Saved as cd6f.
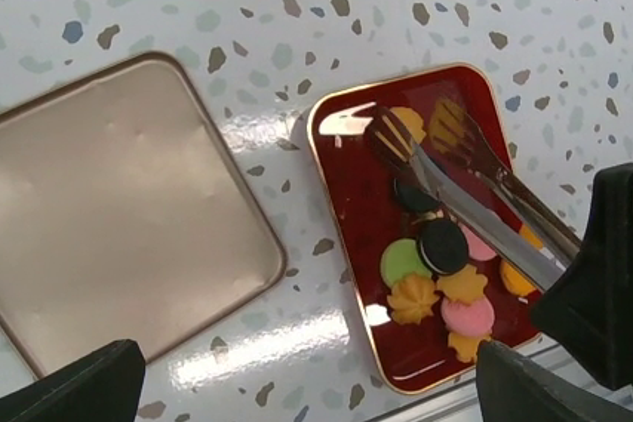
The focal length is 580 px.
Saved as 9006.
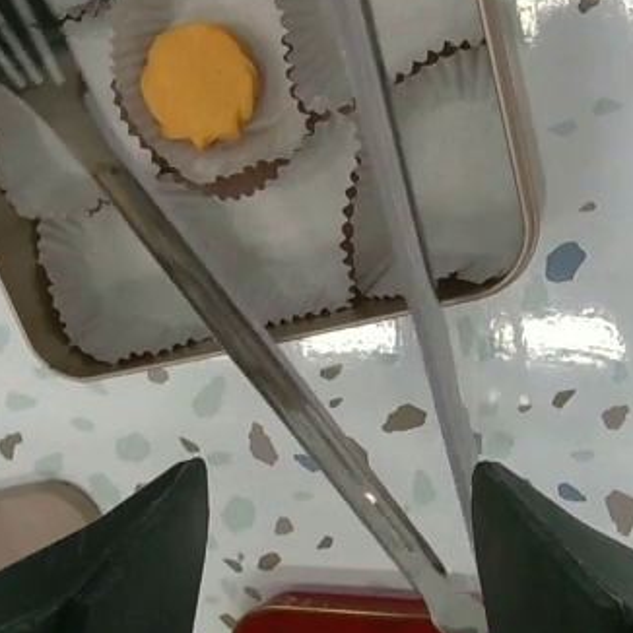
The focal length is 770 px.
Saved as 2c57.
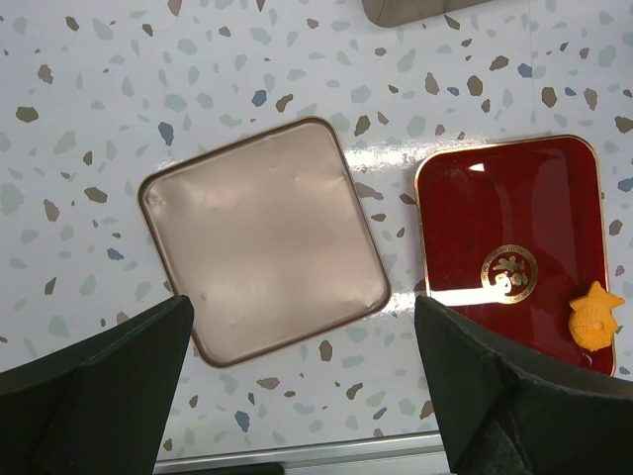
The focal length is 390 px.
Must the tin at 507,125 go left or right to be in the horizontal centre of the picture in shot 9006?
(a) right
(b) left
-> b
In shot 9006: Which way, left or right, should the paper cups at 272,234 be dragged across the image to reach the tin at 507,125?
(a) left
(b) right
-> b
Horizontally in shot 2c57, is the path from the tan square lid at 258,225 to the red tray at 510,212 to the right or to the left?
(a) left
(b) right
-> b
